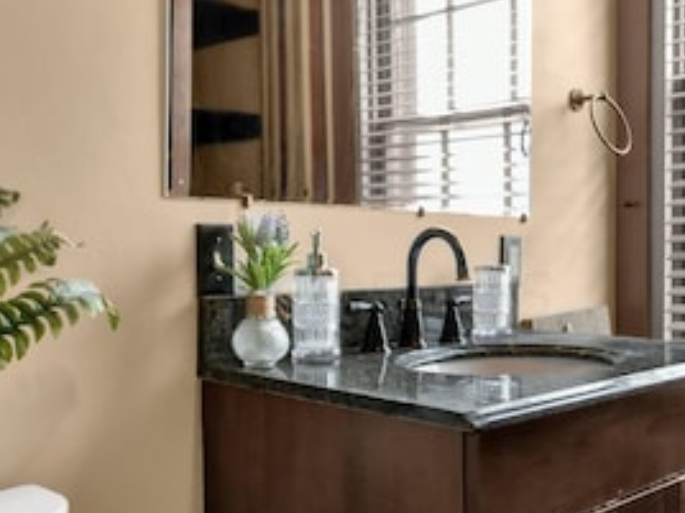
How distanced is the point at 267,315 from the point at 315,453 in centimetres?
24

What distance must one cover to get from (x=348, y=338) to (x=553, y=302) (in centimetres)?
70

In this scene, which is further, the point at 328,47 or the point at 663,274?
the point at 663,274

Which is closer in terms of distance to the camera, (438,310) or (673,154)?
(438,310)

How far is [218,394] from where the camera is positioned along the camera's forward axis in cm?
128

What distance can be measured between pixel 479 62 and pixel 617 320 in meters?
0.80

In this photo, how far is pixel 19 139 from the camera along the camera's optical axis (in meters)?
1.14

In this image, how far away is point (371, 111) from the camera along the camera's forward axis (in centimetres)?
158

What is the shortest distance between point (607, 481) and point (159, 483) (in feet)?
2.13

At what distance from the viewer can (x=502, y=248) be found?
5.97 feet

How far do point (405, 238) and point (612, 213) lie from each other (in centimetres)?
78

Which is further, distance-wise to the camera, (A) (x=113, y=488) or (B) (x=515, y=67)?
(B) (x=515, y=67)

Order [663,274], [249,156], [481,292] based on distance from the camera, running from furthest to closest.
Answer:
[663,274]
[481,292]
[249,156]

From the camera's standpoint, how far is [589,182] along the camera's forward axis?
81.3 inches

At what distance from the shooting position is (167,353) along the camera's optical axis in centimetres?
127

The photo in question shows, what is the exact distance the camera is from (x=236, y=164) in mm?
1358

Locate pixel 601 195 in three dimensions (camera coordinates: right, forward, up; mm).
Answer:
(662, 2100, 154)

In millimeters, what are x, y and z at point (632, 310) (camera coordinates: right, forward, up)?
(748, 2105, -139)

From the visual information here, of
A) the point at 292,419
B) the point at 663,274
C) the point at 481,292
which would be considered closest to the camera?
the point at 292,419

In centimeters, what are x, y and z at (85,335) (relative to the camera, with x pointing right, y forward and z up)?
(-36, 119, -11)

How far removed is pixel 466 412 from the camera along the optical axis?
910mm

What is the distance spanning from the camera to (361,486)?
103cm

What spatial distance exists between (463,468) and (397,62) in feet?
3.06
